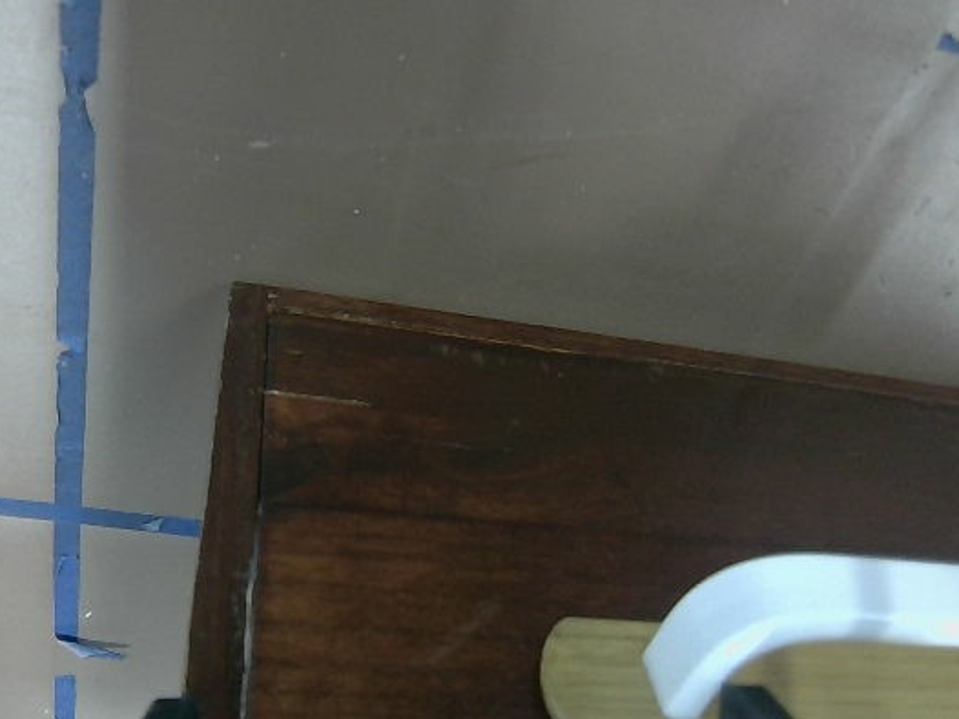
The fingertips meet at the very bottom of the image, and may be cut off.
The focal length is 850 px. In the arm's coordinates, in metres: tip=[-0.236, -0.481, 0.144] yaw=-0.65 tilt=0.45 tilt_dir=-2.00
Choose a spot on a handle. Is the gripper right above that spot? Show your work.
Handle: pixel (803, 610)
Where the gripper would land: (422, 570)
Offset right in the image ≈ 0.071 m
Offset up in the image ≈ 0.009 m (measured in the arm's xy plane; from this camera angle, the point appears below the landing spot)
Image right, in the arm's axes = (cos(yaw), sin(yaw)) = (cos(-0.65), sin(-0.65)) = (0.796, -0.605)
Image up, in the arm's axes = (-sin(yaw), cos(yaw)) = (0.605, 0.796)
Move = offset right × image right + offset up × image up = 0.071 × (0.796, -0.605) + 0.009 × (0.605, 0.796) = (0.062, -0.036) m
New position = tip + move = (-0.236, -0.481) + (0.062, -0.036) = (-0.174, -0.517) m
Length of the move = √(0.062² + (-0.036)²) = 0.072 m
Lined up (within 0.02 m)? 0.072 ≥ 0.02, so no
